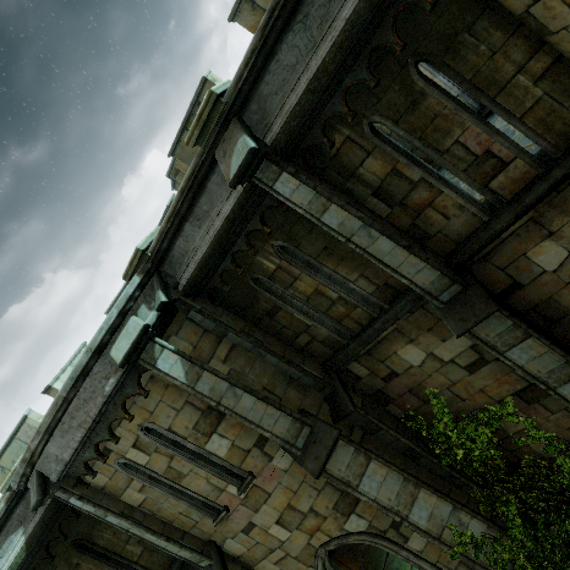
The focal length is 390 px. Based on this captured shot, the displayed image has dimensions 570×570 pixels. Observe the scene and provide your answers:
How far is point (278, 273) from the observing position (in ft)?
25.3

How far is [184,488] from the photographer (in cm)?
853

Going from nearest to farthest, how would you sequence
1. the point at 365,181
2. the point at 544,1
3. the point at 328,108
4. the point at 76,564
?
the point at 544,1 < the point at 328,108 < the point at 365,181 < the point at 76,564

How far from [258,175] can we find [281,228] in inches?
50.1

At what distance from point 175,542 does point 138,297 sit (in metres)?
5.59

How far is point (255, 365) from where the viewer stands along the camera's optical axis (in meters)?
8.55

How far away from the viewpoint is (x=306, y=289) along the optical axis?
781 cm

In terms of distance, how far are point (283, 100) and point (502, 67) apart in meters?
2.92

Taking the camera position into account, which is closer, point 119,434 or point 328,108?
point 328,108

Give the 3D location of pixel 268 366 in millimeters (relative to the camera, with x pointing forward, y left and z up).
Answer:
(8647, 375, -1729)

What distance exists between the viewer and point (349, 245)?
6.51m

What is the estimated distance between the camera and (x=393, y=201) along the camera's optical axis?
6401mm

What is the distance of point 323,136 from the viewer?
586 cm

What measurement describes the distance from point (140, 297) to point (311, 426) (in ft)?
14.5

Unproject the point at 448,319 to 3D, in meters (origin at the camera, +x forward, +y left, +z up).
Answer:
(6.87, -2.78, -0.56)

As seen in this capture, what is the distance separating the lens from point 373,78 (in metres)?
5.29

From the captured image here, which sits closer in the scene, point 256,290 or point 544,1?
point 544,1

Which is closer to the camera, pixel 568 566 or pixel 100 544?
pixel 568 566

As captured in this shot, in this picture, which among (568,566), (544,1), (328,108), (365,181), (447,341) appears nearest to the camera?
(544,1)

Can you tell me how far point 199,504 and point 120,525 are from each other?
6.42 ft

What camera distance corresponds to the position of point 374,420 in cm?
870

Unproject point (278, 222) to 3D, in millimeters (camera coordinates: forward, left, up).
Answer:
(6999, 132, 1161)

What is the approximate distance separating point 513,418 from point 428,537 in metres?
2.94
